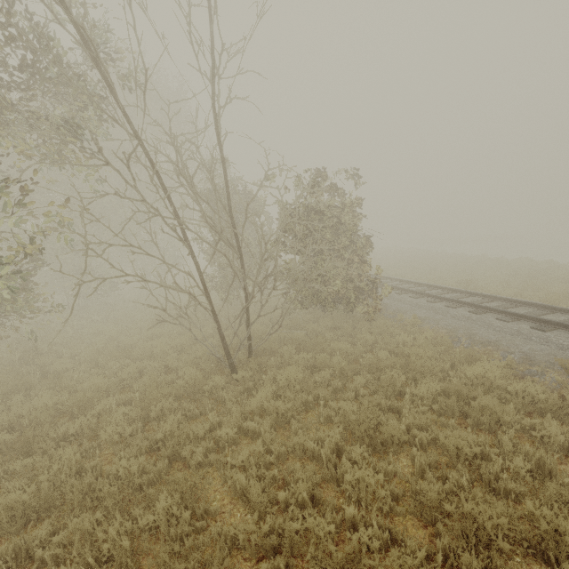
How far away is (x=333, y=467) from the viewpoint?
15.1 feet

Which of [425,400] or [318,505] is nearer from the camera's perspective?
[318,505]

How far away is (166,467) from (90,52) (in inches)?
271

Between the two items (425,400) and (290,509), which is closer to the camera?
(290,509)

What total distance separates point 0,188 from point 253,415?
20.6ft

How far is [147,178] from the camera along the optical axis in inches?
758

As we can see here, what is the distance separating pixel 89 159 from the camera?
7.30 meters

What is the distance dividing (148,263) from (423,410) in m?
20.7

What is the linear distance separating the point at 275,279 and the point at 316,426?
3457mm

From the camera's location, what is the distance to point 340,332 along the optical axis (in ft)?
32.7

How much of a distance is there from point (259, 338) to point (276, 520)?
19.0ft

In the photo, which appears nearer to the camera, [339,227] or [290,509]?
[290,509]

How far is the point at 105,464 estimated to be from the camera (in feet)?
16.9

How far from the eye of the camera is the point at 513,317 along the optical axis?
8.91 meters

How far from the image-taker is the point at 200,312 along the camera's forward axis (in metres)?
13.8

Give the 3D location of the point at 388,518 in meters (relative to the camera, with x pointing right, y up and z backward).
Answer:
(1.25, -2.84, -3.45)

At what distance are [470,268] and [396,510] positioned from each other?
21711mm

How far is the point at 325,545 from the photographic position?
3.52m

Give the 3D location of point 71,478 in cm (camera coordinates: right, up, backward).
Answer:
(-343, -313, -459)

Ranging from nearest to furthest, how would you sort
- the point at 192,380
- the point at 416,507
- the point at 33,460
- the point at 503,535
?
the point at 503,535 → the point at 416,507 → the point at 33,460 → the point at 192,380

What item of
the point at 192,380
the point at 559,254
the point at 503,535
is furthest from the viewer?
the point at 559,254

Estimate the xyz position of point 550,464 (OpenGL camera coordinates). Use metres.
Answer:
(3.95, -2.67, -4.22)

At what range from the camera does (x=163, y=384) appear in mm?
7105
